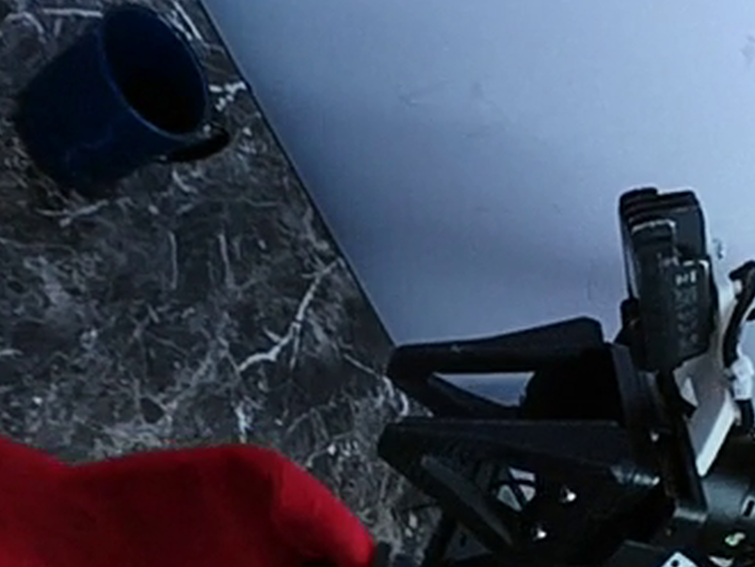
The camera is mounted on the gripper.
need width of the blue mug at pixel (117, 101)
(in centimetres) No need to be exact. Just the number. 8
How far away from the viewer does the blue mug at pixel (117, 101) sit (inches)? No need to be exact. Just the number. 16
